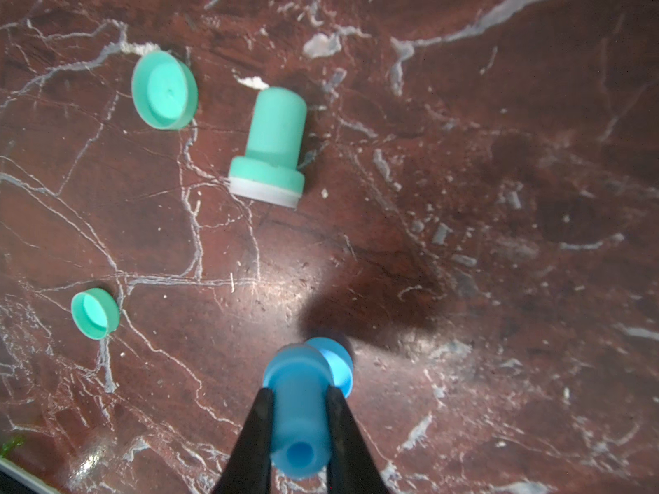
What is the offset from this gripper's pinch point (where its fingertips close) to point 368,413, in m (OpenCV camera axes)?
(0.028, 0.021, 0.034)

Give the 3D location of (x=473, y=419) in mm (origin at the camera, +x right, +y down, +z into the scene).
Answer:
(57, 65, 121)

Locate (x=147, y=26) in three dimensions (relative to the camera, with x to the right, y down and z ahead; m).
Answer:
(-0.075, -0.085, 0.104)

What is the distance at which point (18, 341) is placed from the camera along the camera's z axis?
0.17 metres

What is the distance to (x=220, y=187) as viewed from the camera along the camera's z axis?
0.12m

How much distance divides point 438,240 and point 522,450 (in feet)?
0.28

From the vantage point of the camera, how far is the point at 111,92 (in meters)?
0.11

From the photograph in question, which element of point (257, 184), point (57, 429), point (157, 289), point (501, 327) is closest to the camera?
point (257, 184)

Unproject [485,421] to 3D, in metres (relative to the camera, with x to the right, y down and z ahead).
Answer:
(0.062, 0.065, 0.120)

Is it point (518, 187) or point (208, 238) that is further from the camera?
point (208, 238)

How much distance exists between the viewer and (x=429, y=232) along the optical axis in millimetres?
106

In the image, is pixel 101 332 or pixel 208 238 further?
pixel 101 332

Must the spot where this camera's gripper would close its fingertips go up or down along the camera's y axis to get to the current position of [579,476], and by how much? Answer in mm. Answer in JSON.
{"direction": "down", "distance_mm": 32}

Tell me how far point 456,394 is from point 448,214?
0.226 ft

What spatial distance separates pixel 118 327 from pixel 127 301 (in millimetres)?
20

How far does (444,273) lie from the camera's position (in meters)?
0.11

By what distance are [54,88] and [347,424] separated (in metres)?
0.18

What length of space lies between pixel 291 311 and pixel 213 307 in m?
0.04

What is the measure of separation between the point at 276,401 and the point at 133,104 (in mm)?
129

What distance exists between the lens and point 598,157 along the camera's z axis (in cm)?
9.3

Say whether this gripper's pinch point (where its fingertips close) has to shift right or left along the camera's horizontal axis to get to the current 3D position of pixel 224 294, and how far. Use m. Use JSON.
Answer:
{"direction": "left", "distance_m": 0.040}

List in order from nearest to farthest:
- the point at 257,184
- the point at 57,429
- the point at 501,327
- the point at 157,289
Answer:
1. the point at 257,184
2. the point at 501,327
3. the point at 157,289
4. the point at 57,429

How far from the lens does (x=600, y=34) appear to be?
8.5 centimetres

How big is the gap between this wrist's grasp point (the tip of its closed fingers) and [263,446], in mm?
28

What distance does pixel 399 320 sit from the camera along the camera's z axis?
116 mm

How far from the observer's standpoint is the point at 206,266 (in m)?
0.13

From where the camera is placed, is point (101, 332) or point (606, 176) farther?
point (101, 332)
